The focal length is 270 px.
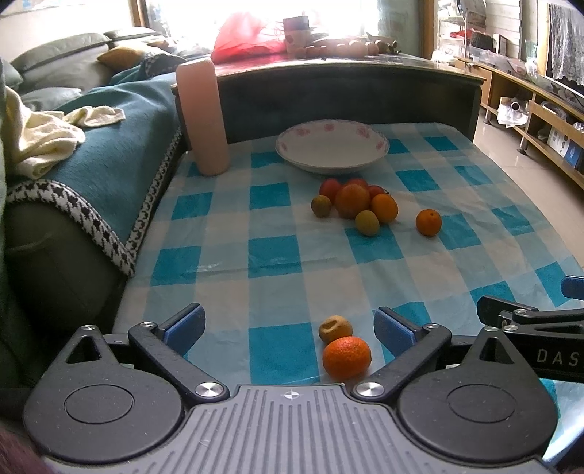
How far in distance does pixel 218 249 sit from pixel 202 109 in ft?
0.684

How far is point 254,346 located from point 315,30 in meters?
0.923

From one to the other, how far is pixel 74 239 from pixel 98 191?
0.061m

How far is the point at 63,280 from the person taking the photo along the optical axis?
0.621 feet

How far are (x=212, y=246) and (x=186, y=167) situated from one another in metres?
0.219

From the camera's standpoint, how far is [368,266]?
27.0 centimetres

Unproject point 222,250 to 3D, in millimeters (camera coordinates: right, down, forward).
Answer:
(-77, 4, 302)

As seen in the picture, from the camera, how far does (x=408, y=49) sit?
6.968ft

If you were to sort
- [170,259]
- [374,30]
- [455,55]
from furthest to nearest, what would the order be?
[374,30] > [455,55] > [170,259]

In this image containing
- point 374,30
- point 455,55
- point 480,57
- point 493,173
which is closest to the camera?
point 493,173

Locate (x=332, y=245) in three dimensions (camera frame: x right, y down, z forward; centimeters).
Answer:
(4.5, -0.1, 29.4)

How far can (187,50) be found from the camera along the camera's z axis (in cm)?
134.7

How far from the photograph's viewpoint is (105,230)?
0.764 feet

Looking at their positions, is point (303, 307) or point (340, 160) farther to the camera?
point (340, 160)

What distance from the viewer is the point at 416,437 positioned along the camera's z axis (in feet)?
0.138

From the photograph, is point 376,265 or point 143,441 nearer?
point 143,441

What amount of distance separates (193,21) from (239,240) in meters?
3.109

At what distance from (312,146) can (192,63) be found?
0.241 meters

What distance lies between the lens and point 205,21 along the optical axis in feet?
6.689

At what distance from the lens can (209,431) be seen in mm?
46

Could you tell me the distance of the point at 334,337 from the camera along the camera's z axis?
0.205 metres

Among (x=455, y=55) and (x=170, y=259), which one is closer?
(x=170, y=259)

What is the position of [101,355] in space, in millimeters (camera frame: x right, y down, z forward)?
(-60, 34, 66)
